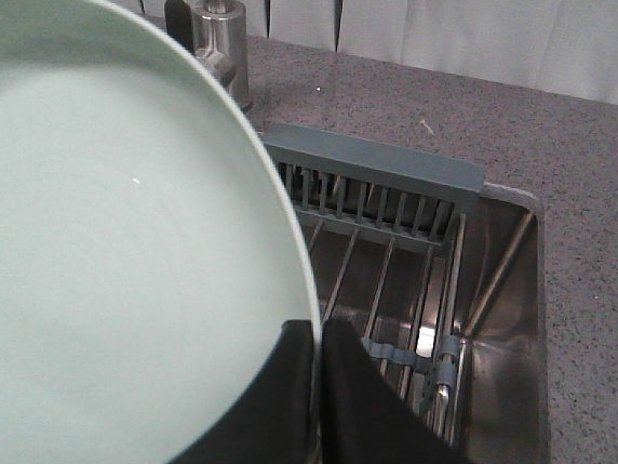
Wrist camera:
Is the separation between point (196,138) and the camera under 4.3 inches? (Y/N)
N
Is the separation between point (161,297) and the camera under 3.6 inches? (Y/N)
N
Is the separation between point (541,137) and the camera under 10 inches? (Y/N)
N
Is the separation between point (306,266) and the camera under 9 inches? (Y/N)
Y
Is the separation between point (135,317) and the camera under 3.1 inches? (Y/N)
N
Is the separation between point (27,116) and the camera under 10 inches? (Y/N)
Y
